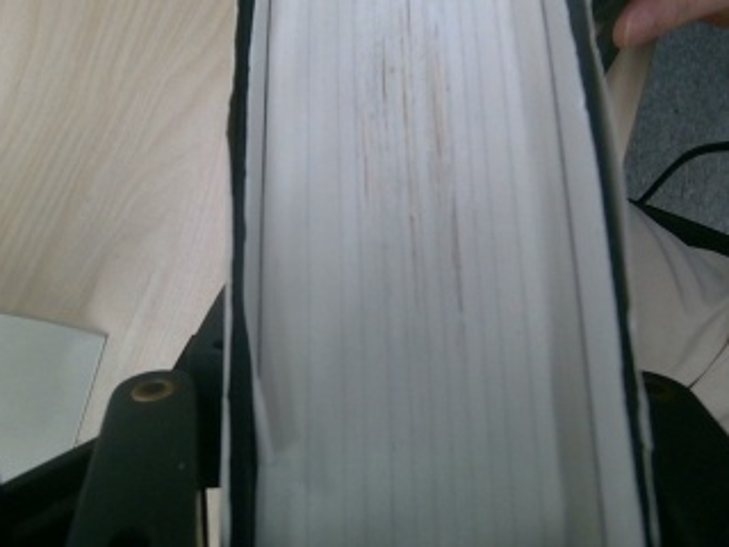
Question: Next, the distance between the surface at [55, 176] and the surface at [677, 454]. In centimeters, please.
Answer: approx 29.7 cm

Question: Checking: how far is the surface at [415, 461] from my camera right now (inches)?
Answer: Approximately 2.5 in.

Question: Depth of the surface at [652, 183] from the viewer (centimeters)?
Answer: Around 109.0 cm.

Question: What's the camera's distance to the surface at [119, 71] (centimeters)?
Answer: It's roughly 27.4 cm from the lens.

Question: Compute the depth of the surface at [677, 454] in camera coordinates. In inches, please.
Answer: Maybe 2.6 in.

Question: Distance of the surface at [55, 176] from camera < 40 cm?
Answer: Yes.

